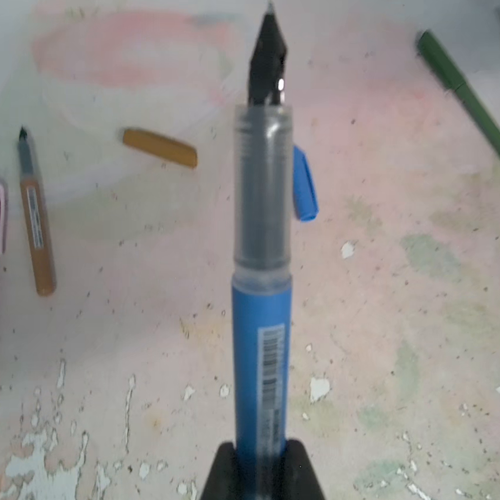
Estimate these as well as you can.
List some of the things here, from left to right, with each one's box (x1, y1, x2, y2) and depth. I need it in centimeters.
- brown pen: [18, 127, 56, 296], 28.0 cm
- blue pen cap: [293, 145, 318, 222], 29.8 cm

